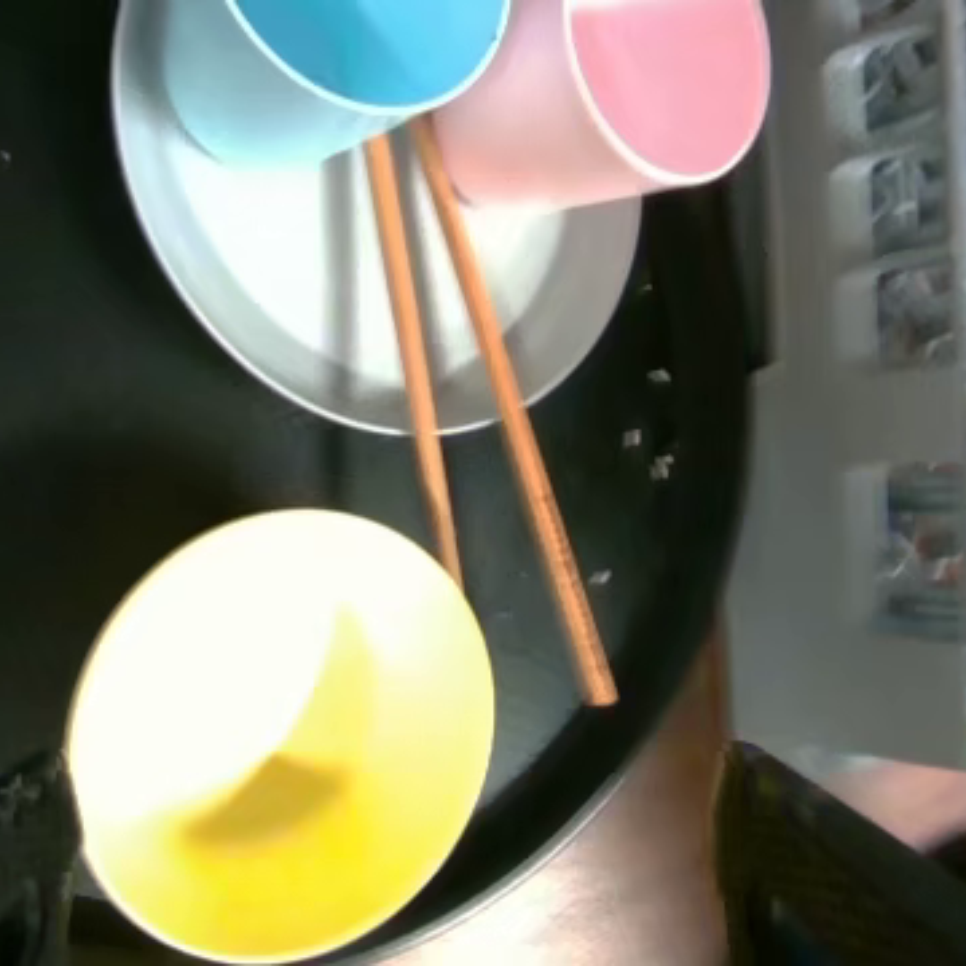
1. How far away is the pink cup at (648, 76) from the hand's fingertips? In cm, please. Answer in a sentence.
The distance from the fingertips to the pink cup at (648, 76) is 26.1 centimetres.
2. How far do I shift left or right to line up with the yellow bowl at (283, 728)? In cm, please. Answer in a sentence.
The off-center distance of the yellow bowl at (283, 728) from the gripper centerline is 3.7 centimetres left.
3. How far is the yellow bowl at (283, 728) in front of your fingers, counting only the direction they point? In cm, please. Answer in a sentence.
Ignoring sideways offset, the yellow bowl at (283, 728) is ahead of the fingertips along the tool axis by 14.5 centimetres.
